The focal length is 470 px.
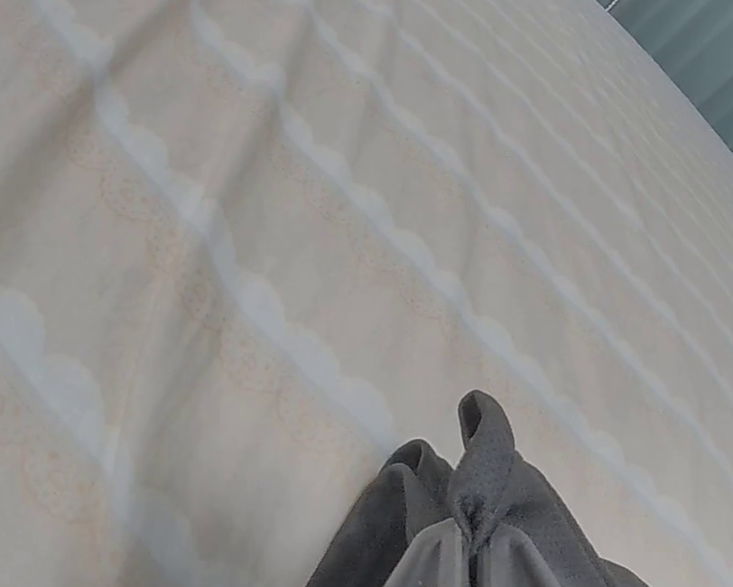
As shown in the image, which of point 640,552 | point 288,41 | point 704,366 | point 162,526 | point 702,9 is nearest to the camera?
point 162,526

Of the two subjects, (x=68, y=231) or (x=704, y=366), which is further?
(x=704, y=366)

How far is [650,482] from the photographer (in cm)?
21.4

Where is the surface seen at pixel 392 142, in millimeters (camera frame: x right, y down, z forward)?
(13, -85, 256)

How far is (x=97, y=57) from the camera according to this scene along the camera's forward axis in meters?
0.188

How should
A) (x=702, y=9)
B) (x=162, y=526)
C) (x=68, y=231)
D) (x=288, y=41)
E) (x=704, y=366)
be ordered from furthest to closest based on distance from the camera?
(x=702, y=9) → (x=704, y=366) → (x=288, y=41) → (x=68, y=231) → (x=162, y=526)

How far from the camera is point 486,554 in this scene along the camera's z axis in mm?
78

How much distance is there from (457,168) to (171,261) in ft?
0.574

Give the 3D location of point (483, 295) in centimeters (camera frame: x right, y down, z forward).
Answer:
(5.8, 0.1, 22.8)

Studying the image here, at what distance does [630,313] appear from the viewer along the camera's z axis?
286mm

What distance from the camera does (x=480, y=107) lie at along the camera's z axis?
32.5 centimetres

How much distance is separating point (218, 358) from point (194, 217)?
0.185 ft

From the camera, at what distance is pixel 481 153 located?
293 mm

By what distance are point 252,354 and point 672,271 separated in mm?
363

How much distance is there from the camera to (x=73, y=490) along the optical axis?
11.9 centimetres

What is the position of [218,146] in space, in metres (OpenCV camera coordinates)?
(-0.066, -0.062, 0.199)

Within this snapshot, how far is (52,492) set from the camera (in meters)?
0.116

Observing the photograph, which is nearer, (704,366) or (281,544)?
(281,544)

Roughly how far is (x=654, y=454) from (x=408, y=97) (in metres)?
0.267

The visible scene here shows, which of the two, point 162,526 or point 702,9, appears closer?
point 162,526

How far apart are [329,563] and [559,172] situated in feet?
1.020

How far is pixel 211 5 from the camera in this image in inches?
9.61

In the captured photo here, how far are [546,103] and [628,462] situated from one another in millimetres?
327
